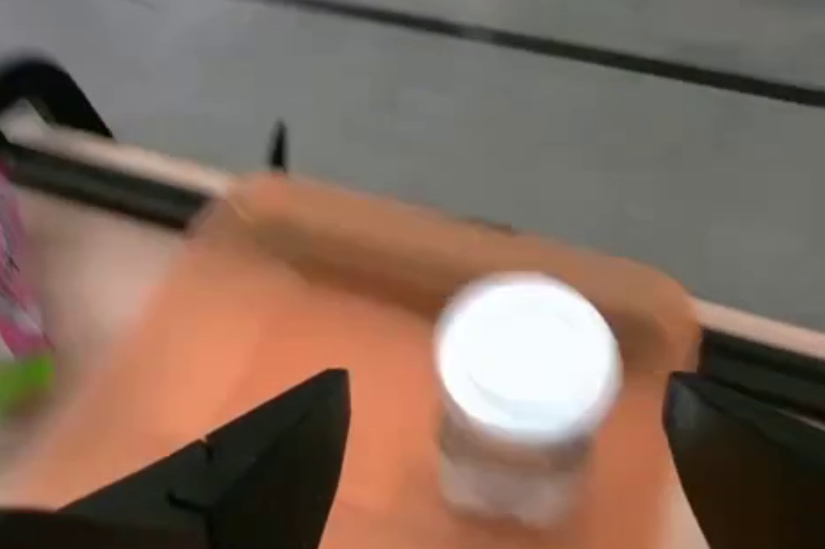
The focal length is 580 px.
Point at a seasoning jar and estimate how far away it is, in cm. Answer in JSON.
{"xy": [528, 357], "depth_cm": 14.5}
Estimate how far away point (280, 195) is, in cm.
24.1
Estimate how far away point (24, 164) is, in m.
0.316
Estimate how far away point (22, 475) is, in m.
0.242
